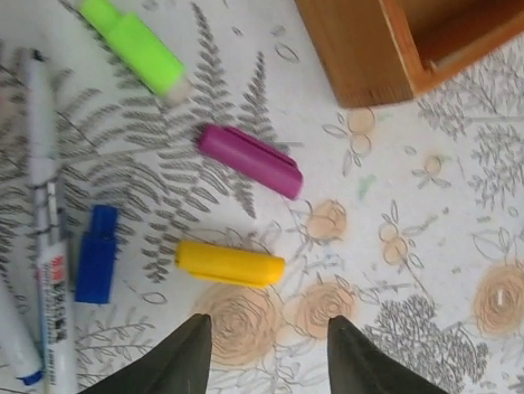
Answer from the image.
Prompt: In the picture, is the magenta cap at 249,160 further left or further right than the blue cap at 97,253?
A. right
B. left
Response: A.

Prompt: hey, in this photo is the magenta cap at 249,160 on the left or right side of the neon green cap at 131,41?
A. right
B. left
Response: A.

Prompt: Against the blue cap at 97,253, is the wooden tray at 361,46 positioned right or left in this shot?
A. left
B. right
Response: B.

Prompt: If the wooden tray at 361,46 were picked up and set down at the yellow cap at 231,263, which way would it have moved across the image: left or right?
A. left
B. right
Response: A.

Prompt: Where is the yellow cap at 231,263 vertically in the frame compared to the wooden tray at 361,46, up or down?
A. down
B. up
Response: A.

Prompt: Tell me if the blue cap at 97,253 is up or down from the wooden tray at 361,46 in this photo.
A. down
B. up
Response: A.

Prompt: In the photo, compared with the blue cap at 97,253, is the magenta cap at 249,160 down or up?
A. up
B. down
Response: A.

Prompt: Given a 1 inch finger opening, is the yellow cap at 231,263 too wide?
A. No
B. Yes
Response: A.

